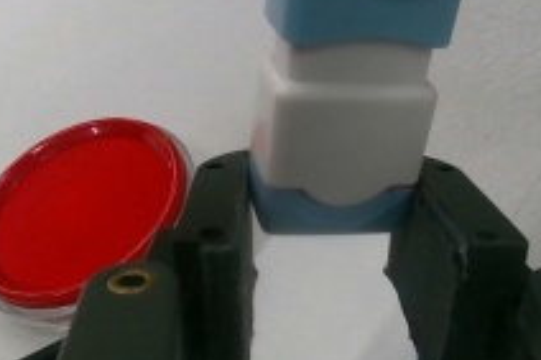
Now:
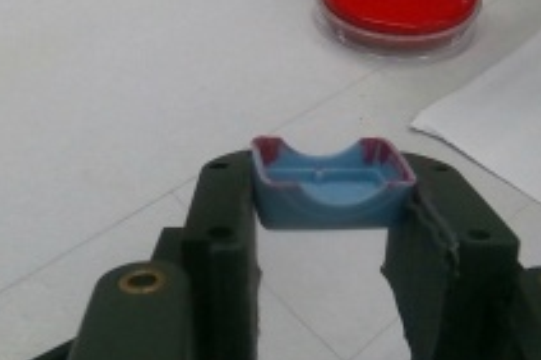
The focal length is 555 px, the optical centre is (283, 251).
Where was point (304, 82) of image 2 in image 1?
out of view
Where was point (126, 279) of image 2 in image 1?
on the gripper
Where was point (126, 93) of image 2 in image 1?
out of view
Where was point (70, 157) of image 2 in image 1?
out of view
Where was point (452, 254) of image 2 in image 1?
on the gripper
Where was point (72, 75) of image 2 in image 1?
out of view
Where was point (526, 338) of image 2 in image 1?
on the gripper
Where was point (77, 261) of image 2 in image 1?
out of view
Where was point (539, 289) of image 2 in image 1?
on the gripper
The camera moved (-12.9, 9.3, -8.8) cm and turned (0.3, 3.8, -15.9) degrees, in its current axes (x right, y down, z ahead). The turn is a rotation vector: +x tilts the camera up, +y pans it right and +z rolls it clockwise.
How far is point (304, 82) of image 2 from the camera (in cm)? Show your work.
In image 1: out of view, so can't triangulate
Depth by eye: about 24.2 cm
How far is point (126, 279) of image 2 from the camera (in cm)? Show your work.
In image 1: it moves with the camera, so can't triangulate
Depth by eye: about 7.9 cm
